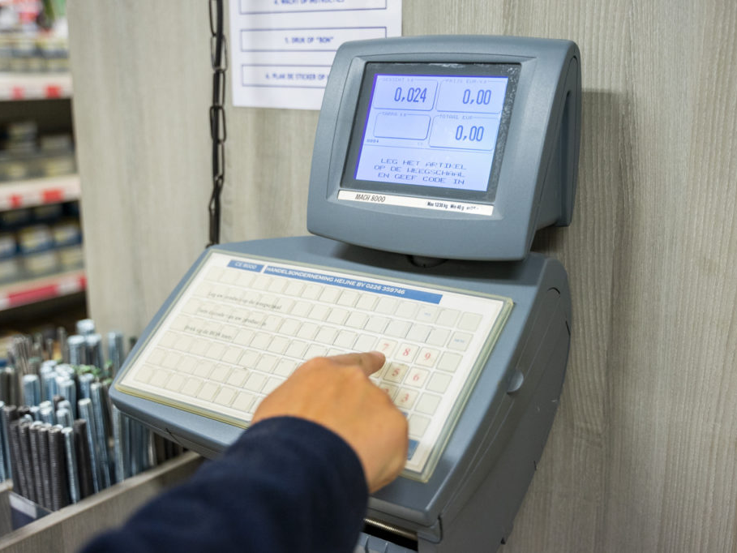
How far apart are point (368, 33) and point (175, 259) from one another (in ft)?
1.79

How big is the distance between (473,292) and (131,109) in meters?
0.81

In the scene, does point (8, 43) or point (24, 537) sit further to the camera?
point (8, 43)

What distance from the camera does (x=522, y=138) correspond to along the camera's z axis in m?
0.64

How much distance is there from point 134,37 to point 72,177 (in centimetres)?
153

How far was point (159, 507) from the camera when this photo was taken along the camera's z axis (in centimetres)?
42

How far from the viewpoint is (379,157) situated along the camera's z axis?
0.73 metres

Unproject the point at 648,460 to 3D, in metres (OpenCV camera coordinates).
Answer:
(0.31, 0.20, 0.77)

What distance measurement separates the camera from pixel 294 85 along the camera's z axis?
100cm

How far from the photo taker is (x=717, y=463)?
725 millimetres

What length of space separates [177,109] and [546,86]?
712 millimetres

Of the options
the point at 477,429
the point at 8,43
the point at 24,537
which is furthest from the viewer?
the point at 8,43

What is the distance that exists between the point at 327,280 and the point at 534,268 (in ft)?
0.69

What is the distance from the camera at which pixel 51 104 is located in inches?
111

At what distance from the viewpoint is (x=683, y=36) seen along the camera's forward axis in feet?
2.25

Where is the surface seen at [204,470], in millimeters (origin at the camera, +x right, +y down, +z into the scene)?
(-107, 126, 456)

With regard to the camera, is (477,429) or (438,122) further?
(438,122)

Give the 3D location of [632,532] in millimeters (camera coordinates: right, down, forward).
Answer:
(296, 286, 792)

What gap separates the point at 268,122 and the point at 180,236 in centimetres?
29

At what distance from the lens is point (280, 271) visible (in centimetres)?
77

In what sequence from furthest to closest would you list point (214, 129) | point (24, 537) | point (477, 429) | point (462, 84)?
point (214, 129)
point (24, 537)
point (462, 84)
point (477, 429)

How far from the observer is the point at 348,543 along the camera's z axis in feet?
1.55

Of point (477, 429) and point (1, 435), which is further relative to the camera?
point (1, 435)
